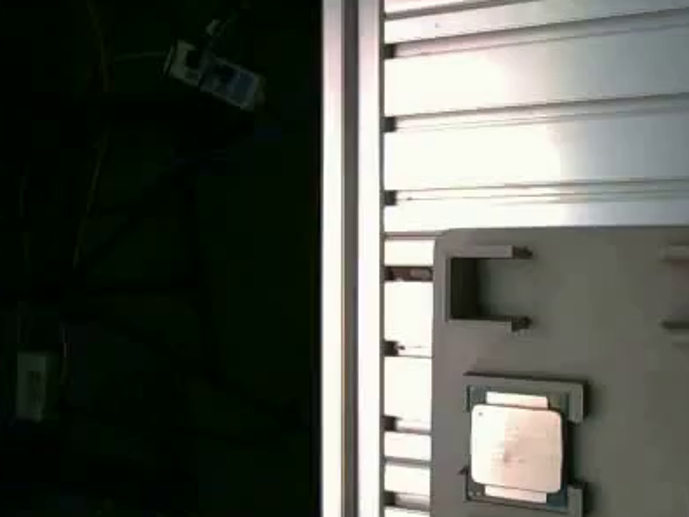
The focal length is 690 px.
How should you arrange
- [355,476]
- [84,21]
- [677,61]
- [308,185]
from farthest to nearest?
[84,21], [308,185], [355,476], [677,61]

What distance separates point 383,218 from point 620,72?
0.13 metres

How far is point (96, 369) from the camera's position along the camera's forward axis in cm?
143.3

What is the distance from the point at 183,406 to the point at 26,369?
0.42m

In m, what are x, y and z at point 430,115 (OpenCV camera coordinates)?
(0.043, -0.071, 0.340)

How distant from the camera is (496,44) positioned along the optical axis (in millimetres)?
327

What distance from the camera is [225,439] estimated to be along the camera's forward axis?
1.29m

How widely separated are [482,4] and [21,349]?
1.46 meters

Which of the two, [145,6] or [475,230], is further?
[145,6]

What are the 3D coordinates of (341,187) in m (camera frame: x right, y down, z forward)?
(-0.001, -0.036, 0.352)

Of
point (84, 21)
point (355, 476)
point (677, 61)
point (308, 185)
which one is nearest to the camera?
point (677, 61)

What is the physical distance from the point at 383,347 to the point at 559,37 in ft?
0.56

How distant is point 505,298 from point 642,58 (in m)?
0.12

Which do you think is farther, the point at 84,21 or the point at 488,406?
the point at 84,21

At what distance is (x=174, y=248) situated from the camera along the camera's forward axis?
1.35 m

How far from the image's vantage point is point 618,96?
0.30 metres

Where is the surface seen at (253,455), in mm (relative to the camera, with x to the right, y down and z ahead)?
(-166, 357, 1264)

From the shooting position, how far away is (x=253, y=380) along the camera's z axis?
1.27 meters

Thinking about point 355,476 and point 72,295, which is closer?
point 355,476

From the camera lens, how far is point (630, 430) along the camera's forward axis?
30.1 cm

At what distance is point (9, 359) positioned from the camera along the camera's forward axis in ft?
5.03

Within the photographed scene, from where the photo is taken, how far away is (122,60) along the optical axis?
141.3 cm

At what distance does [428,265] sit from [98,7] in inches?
52.89
